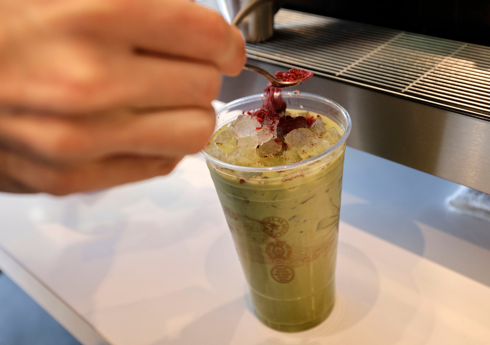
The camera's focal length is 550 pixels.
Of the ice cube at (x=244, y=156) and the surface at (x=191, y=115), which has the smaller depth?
surface at (x=191, y=115)
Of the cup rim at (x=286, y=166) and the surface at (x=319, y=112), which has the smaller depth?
cup rim at (x=286, y=166)
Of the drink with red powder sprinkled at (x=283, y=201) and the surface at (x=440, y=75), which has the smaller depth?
drink with red powder sprinkled at (x=283, y=201)
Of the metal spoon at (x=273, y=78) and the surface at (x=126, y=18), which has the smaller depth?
surface at (x=126, y=18)
